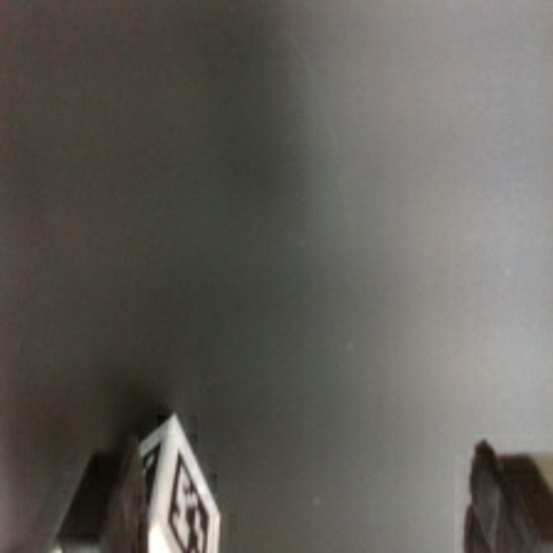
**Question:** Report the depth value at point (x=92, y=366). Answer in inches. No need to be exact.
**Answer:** Maybe 5 in.

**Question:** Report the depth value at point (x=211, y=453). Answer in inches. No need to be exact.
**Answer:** Maybe 6 in.

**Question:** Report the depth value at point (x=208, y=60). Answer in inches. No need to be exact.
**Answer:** Maybe 4 in.

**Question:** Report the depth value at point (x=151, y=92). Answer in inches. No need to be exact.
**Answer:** Maybe 4 in.

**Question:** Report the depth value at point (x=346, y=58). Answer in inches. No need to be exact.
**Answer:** Maybe 4 in.

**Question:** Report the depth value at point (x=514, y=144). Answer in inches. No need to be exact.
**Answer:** Maybe 5 in.

